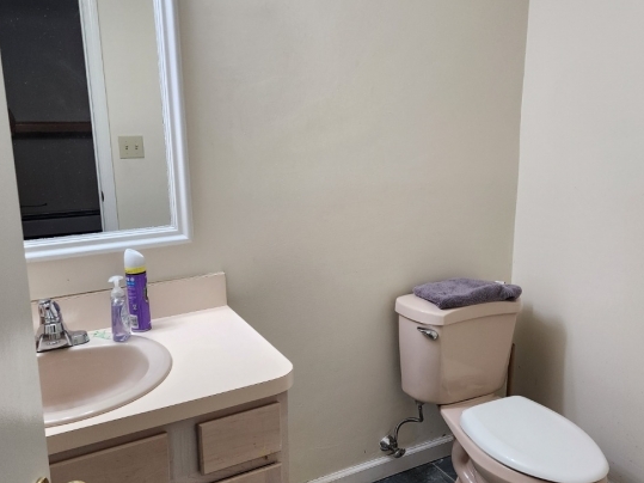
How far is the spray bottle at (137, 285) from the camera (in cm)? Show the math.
Edge pixels: (133, 249), (141, 332)
Actual size ≈ 20.7 cm
Size in the image = √((141 − 133)² + (332 − 249)²) = 83 px
Focal length ≈ 590 px
Distance = focal length × actual size / size in the image = 590 × 20.7 / 83 = 147.1 cm
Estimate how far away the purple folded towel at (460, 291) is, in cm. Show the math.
Edge pixels: (418, 297), (517, 285)
Actual size ≈ 32.8 cm
Size in the image = √((517 − 418)² + (297 − 285)²) = 100 px
Distance = focal length × actual size / size in the image = 590 × 32.8 / 100 = 193.5 cm
